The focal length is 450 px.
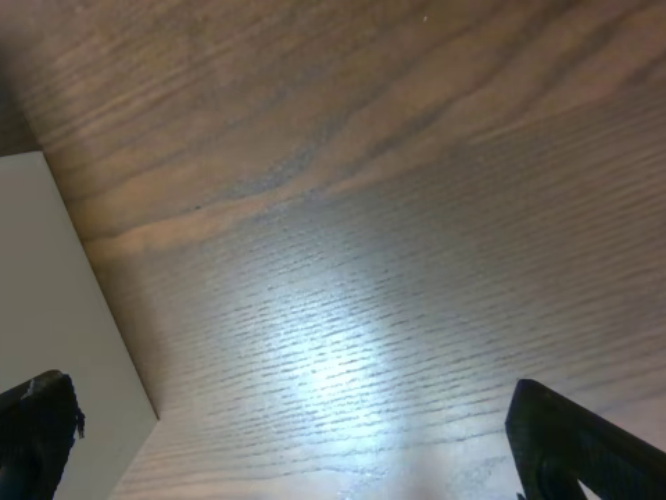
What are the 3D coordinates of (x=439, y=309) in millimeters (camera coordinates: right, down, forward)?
(56, 32, 250)

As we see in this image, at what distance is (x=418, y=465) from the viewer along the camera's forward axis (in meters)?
0.285

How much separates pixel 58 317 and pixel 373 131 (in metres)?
0.191

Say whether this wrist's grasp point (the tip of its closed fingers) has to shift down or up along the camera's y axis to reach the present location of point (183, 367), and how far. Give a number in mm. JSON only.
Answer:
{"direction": "down", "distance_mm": 40}

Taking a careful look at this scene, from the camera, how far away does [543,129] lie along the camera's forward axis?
218mm

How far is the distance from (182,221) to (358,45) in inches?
5.12

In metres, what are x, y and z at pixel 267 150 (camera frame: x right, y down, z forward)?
(-0.034, -0.051, 0.230)

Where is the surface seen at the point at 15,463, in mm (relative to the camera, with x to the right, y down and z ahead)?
(-55, 37, 72)

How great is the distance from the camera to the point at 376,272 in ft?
0.809

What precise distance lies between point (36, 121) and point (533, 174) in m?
0.264

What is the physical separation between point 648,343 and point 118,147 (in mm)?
297

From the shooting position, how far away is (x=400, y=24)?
0.681 ft

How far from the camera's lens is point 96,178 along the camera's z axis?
0.796 feet

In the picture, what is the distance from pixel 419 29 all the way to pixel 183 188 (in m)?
0.141

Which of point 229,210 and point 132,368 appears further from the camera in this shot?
point 132,368

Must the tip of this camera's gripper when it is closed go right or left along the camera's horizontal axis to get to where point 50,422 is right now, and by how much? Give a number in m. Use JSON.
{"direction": "left", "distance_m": 0.044}

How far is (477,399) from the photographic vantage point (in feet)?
0.872

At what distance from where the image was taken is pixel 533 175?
0.224 metres

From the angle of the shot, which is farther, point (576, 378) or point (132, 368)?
point (132, 368)

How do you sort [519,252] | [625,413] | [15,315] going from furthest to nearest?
[625,413] > [519,252] > [15,315]

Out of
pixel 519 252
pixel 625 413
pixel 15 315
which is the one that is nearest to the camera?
pixel 15 315

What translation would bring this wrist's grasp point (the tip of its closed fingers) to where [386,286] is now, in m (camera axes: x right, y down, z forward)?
(0.038, -0.015, 0.154)

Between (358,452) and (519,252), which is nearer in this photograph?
(519,252)

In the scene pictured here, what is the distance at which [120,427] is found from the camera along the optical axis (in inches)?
9.99

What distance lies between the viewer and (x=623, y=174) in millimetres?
221

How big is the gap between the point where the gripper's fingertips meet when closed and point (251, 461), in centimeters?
23.3

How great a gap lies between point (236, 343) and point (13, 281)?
124 millimetres
